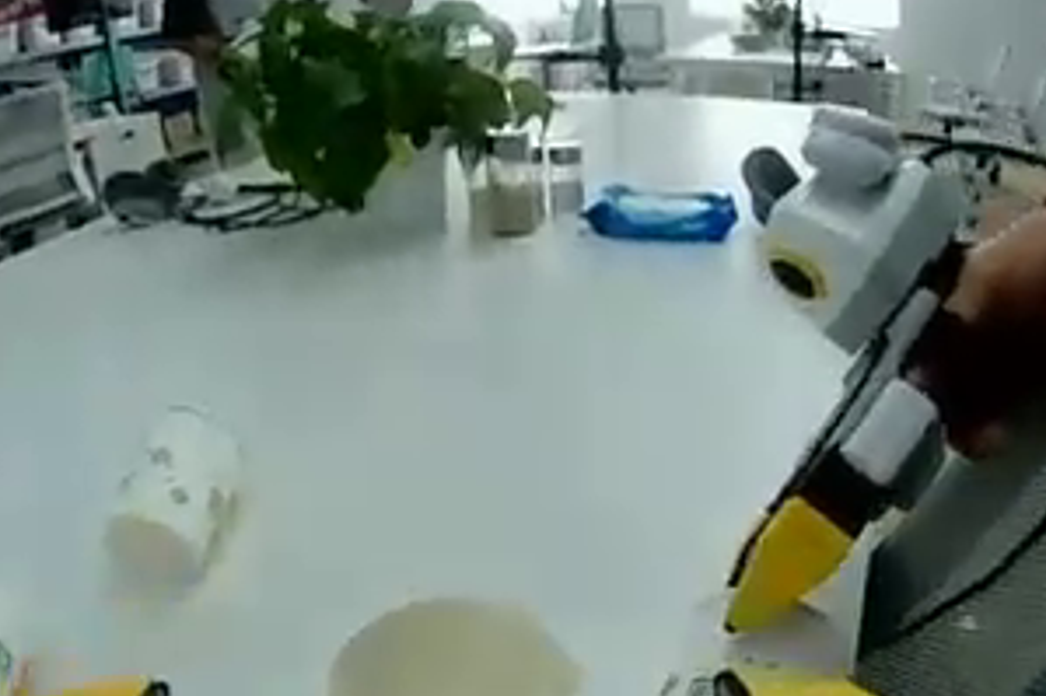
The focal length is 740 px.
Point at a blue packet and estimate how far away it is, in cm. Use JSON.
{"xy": [659, 215], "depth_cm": 80.7}
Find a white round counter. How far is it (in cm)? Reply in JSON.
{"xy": [456, 375], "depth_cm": 56.9}
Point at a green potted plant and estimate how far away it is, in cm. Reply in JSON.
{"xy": [362, 89], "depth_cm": 75.7}
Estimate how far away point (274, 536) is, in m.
0.411
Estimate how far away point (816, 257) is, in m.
0.255
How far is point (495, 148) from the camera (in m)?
0.842
